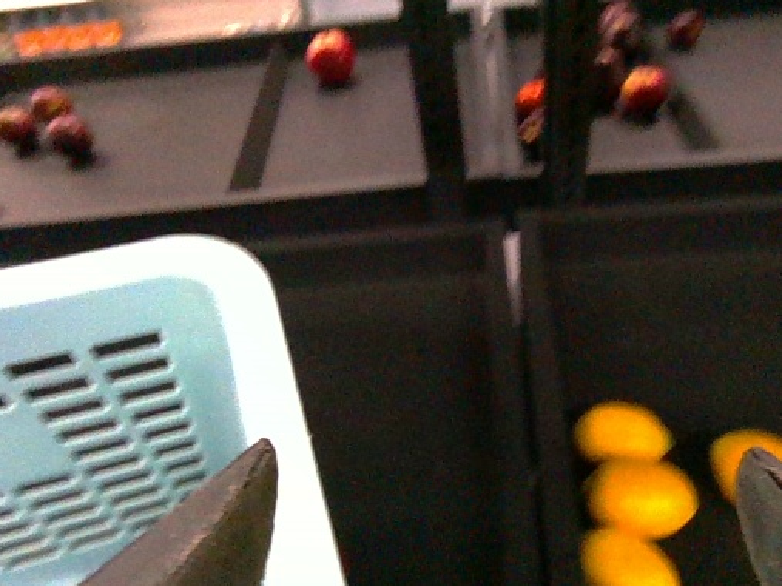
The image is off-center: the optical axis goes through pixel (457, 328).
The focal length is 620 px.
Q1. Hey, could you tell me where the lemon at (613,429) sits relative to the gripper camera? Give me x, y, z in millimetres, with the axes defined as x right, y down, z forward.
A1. [140, 91, 551]

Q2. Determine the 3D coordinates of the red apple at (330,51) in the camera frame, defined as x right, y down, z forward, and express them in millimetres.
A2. [-252, -553, 1220]

